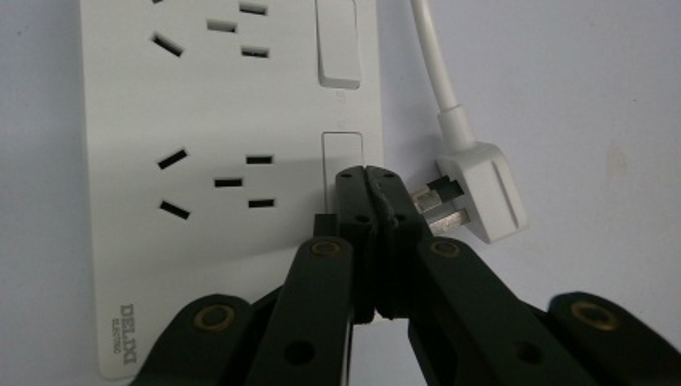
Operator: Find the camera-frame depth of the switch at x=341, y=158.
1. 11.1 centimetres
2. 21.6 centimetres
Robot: 1. 11.1 centimetres
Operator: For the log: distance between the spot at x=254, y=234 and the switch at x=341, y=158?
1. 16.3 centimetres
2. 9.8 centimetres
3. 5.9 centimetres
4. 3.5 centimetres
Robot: 4. 3.5 centimetres
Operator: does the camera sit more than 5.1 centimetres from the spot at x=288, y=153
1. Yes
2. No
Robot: 1. Yes
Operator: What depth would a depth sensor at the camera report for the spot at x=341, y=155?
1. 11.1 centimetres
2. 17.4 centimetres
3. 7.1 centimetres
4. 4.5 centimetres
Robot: 1. 11.1 centimetres
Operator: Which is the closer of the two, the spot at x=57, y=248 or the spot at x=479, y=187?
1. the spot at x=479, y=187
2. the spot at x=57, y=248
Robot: 2. the spot at x=57, y=248
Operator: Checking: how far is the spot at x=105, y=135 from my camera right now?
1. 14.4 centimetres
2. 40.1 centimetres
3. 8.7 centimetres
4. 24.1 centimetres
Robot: 3. 8.7 centimetres
